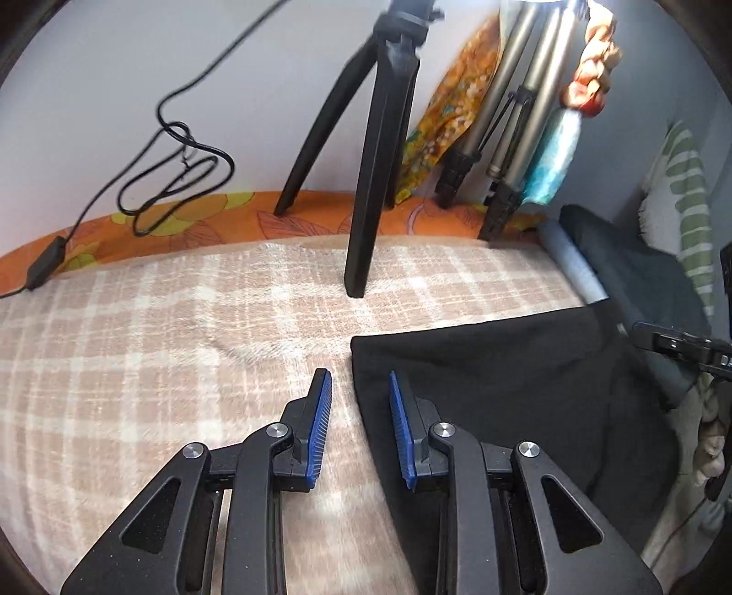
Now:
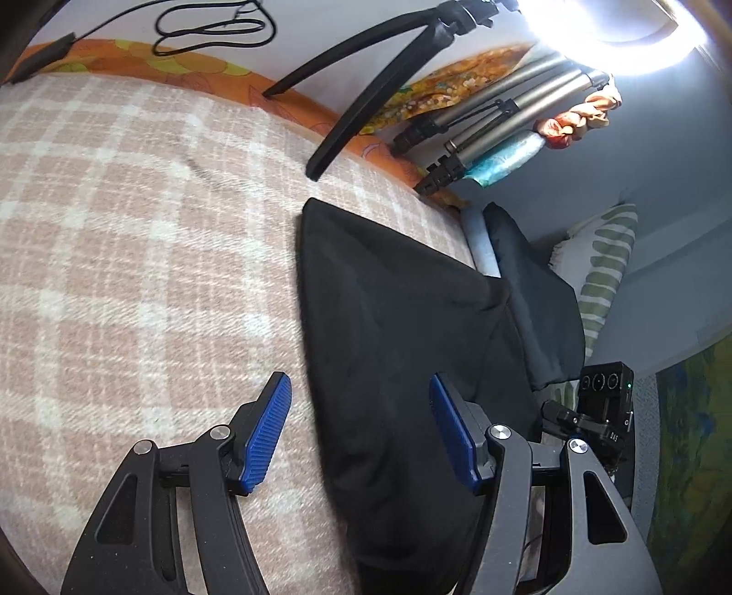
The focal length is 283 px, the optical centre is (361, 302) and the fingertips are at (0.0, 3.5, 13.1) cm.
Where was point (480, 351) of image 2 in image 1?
[601, 403]
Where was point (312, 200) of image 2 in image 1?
[355, 337]
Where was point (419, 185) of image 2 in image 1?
[483, 231]
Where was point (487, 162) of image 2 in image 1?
[537, 172]
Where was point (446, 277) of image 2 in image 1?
[545, 342]
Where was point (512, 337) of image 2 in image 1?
[637, 367]
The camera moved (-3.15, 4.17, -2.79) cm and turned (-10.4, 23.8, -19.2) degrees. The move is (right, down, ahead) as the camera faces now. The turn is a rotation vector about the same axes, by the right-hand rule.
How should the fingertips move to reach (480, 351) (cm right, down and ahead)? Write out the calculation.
Same point in image 1: (601, 403)
Lens distortion: too large to triangulate
Depth by eye: about 23.0 cm
Right of the camera: about 10.4 cm
Down from the camera: about 4.3 cm
Offset = (right, down, depth) - fingertips = (10.4, 4.3, 23.0) - (0.0, 3.5, 13.1) = (10.4, 0.8, 9.9) cm
Would the fingertips close on that exact spot? no
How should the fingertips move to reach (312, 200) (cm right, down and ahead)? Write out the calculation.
Same point in image 1: (355, 337)
Lens distortion: small
Corrected for the turn = (355, 337) rotated by (10.4, -23.8, 19.2) degrees = (228, 261)
Disparity in x = 228 - 312 = -84 px
Pixels from centre = 228 - 361 = -133 px
Depth = (focal length * move right - pixels from centre * move ahead) / disparity = (283 * (-3.15) - (-133) * (-2.79)) / (-84) = (-891.45 - 371.07) / (-84) = -1262.52 / (-84) = 15.0 cm
Right of the camera: about -2.7 cm
Down from the camera: about -5.7 cm
Offset = (right, down, depth) - fingertips = (-2.7, -5.7, 15.0) - (0.0, 3.5, 13.1) = (-2.7, -9.2, 1.9) cm
Would the fingertips close on that exact spot? no
